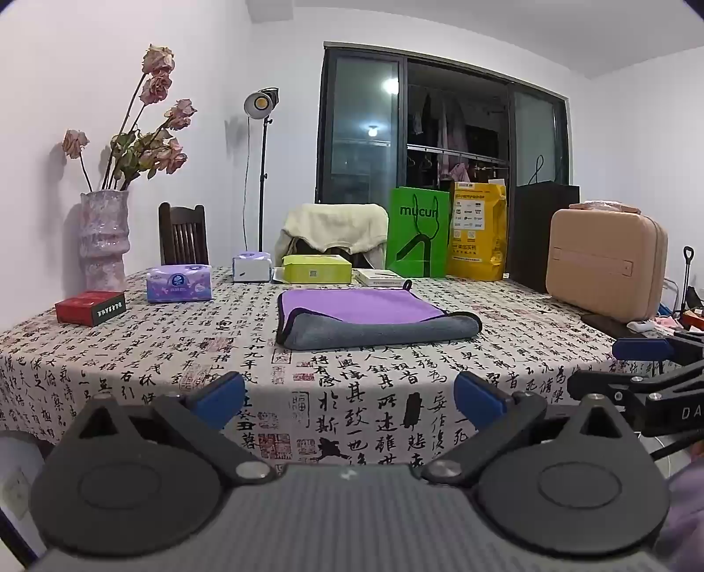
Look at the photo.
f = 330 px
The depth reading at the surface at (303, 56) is 1978 mm.
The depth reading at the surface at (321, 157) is 2265 mm.
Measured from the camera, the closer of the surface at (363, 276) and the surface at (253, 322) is the surface at (253, 322).
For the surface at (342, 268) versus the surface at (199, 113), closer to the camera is the surface at (342, 268).
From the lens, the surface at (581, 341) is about 438 mm away.
